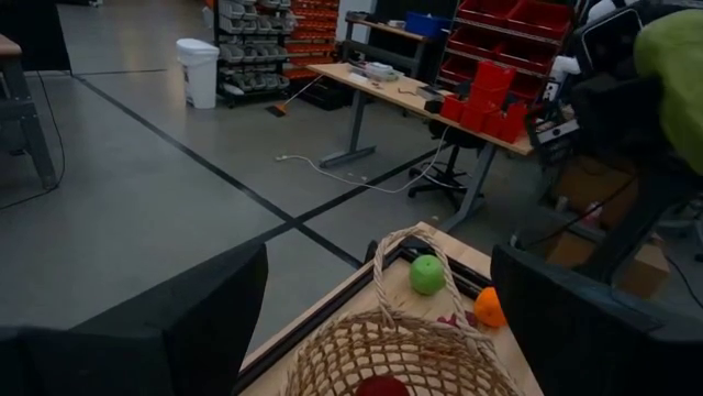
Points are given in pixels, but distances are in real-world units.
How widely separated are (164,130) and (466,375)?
11.120 feet

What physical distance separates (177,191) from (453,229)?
78.18 inches

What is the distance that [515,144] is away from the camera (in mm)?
2204

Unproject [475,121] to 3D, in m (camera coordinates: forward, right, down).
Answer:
(2.247, 0.768, -0.503)

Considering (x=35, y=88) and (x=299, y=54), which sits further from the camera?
(x=299, y=54)

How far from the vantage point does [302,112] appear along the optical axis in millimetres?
4284

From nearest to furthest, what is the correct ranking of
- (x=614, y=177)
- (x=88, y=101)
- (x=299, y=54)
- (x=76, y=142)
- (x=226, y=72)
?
(x=614, y=177) → (x=76, y=142) → (x=88, y=101) → (x=226, y=72) → (x=299, y=54)

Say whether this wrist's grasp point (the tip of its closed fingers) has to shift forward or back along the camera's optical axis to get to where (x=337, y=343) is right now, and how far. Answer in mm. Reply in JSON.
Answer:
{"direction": "forward", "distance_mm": 354}

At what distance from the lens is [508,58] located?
4228 mm

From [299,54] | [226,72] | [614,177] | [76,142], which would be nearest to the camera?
[614,177]

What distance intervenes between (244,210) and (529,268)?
2.444m

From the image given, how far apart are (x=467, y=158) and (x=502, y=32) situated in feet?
5.939

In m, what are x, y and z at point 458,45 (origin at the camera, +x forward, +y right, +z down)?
(4.626, 1.370, -2.030)

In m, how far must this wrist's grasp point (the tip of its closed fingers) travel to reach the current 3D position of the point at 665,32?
0.351

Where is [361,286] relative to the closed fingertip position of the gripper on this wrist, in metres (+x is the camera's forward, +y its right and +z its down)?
(0.640, 0.007, 0.161)

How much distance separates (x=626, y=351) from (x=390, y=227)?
2519 millimetres

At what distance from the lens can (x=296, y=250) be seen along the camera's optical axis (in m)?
2.155

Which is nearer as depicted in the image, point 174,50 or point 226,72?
point 226,72

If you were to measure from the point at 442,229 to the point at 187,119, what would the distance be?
8.680 ft

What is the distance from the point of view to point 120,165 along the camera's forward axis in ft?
8.454

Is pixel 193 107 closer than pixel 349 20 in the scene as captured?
Yes

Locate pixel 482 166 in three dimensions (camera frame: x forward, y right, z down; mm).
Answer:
(2535, 921, -245)

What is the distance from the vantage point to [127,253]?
1.869m

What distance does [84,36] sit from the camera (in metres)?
4.957

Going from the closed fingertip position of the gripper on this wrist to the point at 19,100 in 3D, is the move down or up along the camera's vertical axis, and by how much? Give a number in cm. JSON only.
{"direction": "up", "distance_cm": 59.9}

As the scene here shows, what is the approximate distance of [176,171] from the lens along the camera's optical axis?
264.8cm

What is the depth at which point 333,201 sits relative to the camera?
2718 millimetres
